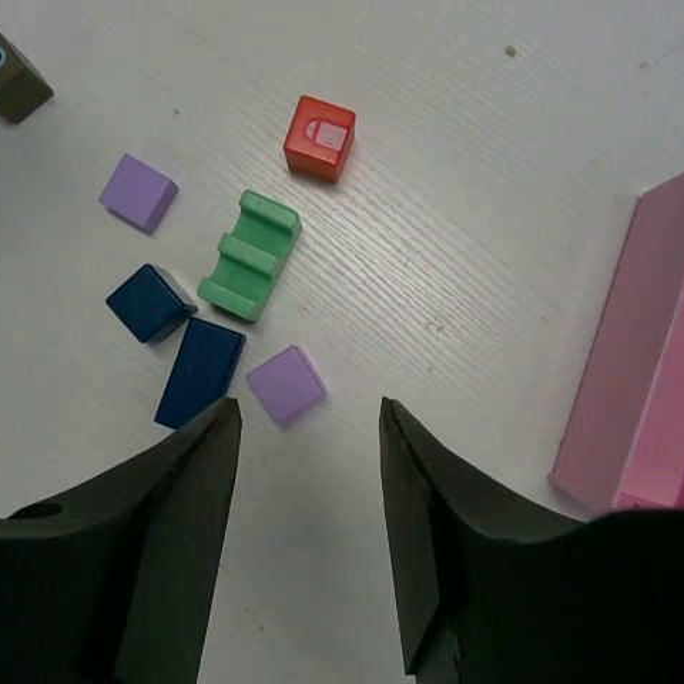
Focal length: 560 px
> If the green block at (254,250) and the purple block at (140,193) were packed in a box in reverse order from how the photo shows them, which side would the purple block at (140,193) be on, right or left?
right
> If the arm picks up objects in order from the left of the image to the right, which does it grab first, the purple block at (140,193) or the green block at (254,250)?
the purple block
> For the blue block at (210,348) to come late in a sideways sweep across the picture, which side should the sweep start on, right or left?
right
